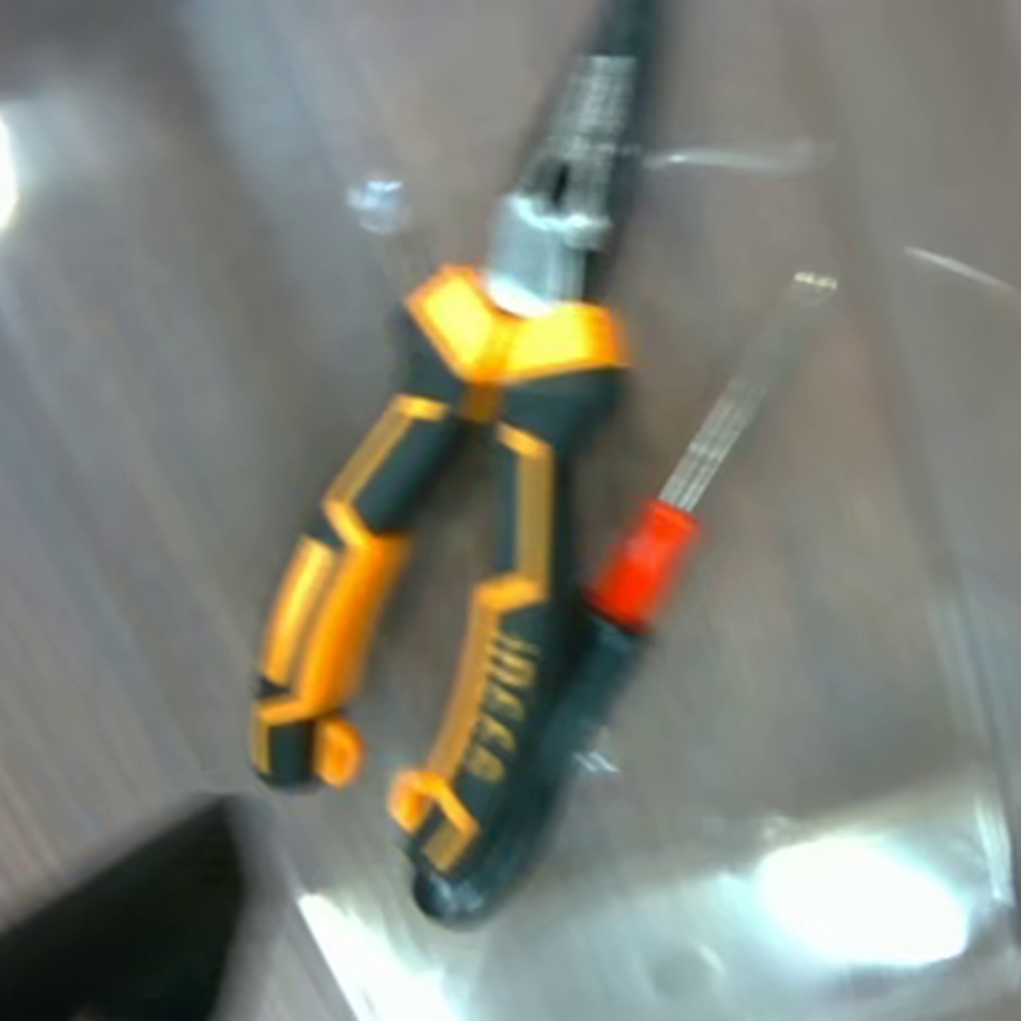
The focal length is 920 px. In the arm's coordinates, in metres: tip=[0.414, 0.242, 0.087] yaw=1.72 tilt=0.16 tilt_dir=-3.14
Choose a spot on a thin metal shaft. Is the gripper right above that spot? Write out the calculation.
Thin metal shaft: pixel (764, 367)
Spot straight below the gripper: (637, 559)
Error right in the image ≈ 0.024 m
Error up in the image ≈ 0.038 m
Image right, in the arm's axes = (cos(yaw), sin(yaw)) = (cos(1.72), sin(1.72)) = (-0.149, 0.989)
Image up, in the arm's axes = (-sin(yaw), cos(yaw)) = (-0.989, -0.149)
Move = error right · image right + error up · image up = 0.024 · (-0.149, 0.989) + 0.038 · (-0.989, -0.149) = (-0.041, 0.018) m
Target = tip + move = (0.414, 0.242) + (-0.041, 0.018) = (0.373, 0.260) m
Length of the move = √((-0.041)² + 0.018²) = 0.045 m
Lined up (within 0.02 m)? 0.045 ≥ 0.02, so no
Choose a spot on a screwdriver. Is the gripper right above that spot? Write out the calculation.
Screwdriver: pixel (639, 577)
Spot straight below the gripper: (637, 559)
Error right in the image ≈ 0.000 m
Error up in the image ≈ -0.004 m
Image right, in the arm's axes = (cos(yaw), sin(yaw)) = (cos(1.72), sin(1.72)) = (-0.149, 0.989)
Image up, in the arm's axes = (-sin(yaw), cos(yaw)) = (-0.989, -0.149)
Move = error right · image right + error up · image up = 0.000 · (-0.149, 0.989) + (-0.004) · (-0.989, -0.149) = (0.004, 0.001) m
Target = tip + move = (0.414, 0.242) + (0.004, 0.001) = (0.418, 0.243) m
Length of the move = √(0.004² + 0.001²) = 0.004 m
Lined up (within 0.02 m)? 0.004 < 0.02, so yes
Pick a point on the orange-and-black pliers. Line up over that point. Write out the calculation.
Orange-and-black pliers: pixel (514, 344)
Spot straight below the gripper: (637, 559)
Error right in the image ≈ -0.021 m
Error up in the image ≈ 0.044 m
Image right, in the arm's axes = (cos(yaw), sin(yaw)) = (cos(1.72), sin(1.72)) = (-0.149, 0.989)
Image up, in the arm's axes = (-sin(yaw), cos(yaw)) = (-0.989, -0.149)
Move = error right · image right + error up · image up = -0.021 · (-0.149, 0.989) + 0.044 · (-0.989, -0.149) = (-0.040, -0.027) m
Target = tip + move = (0.414, 0.242) + (-0.040, -0.027) = (0.374, 0.215) m
Length of the move = √((-0.040)² + (-0.027)²) = 0.048 m
Already lined up (within 0.02 m)? 0.048 ≥ 0.02, so no
